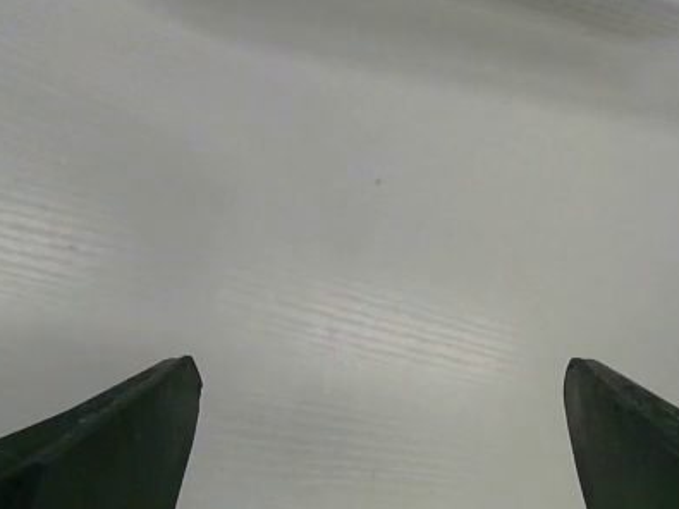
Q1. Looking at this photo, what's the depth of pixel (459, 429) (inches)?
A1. 12.3

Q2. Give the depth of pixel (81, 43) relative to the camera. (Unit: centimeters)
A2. 26.4

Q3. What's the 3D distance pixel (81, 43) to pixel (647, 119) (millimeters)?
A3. 299

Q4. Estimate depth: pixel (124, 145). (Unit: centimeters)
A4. 26.7

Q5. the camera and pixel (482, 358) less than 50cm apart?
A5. Yes

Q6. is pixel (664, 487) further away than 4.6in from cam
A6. No

